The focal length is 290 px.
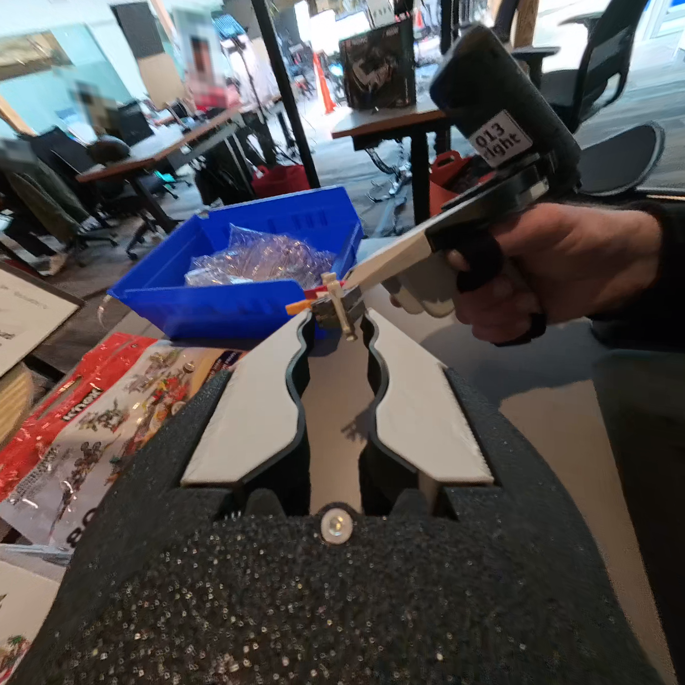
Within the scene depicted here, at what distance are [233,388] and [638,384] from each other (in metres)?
0.286

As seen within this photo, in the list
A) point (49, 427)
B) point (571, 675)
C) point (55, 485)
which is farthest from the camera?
point (49, 427)

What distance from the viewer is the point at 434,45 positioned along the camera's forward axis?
13.570 ft

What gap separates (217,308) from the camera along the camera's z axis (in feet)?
1.147

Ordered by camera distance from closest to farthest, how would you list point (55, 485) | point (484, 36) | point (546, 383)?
point (484, 36) → point (546, 383) → point (55, 485)

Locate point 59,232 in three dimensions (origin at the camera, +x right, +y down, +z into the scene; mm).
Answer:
(-2728, -1056, 2766)

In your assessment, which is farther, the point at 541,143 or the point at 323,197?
the point at 323,197

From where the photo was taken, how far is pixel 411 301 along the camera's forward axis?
22.7cm

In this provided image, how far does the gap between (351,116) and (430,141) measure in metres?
1.675

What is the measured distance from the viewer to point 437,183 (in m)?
1.729

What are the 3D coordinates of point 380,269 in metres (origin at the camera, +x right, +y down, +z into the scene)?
(0.023, -0.045, 0.177)

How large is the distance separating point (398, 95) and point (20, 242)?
3.916 metres

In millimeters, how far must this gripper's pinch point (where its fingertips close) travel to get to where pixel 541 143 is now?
176

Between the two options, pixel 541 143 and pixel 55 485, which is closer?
pixel 541 143

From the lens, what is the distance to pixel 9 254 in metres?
3.047

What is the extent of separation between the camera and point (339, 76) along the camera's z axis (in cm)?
463.1

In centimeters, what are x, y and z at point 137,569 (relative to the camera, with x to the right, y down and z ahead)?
(-3.5, 3.9, 4.9)

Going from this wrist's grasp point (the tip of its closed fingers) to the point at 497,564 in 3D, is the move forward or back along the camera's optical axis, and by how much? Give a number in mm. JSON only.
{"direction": "back", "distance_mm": 105}

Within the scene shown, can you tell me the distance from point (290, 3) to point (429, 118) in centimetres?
552.2

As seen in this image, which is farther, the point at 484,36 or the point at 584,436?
the point at 584,436

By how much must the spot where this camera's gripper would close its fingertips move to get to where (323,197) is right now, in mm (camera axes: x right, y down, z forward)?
(-28, -197, 269)

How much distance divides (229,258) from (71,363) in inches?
85.32

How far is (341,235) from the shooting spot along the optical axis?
17.80 inches

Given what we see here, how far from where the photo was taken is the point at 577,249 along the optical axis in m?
0.178

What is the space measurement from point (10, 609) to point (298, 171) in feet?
9.067

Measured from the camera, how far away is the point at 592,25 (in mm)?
1293

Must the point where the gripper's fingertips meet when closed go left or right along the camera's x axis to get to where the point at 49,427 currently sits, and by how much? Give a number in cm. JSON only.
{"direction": "left", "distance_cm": 37.7}
